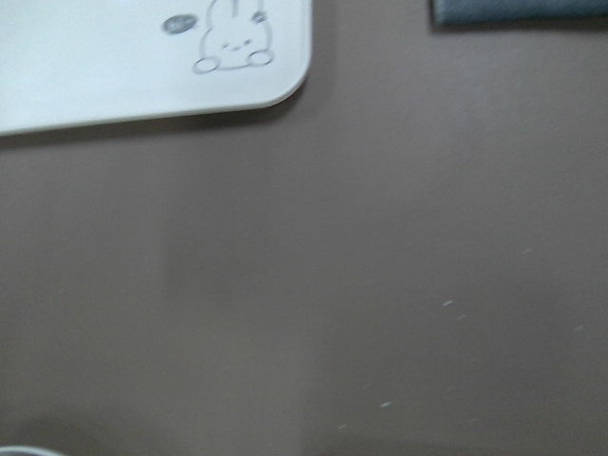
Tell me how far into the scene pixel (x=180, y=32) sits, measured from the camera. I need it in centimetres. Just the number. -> 33.6
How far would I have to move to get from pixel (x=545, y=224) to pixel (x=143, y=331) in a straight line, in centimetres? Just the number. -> 26.3
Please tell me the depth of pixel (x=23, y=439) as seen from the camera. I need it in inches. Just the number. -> 11.8
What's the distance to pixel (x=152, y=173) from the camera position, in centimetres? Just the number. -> 31.9
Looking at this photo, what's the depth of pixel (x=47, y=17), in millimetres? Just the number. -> 370
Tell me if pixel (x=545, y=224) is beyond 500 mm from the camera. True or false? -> false
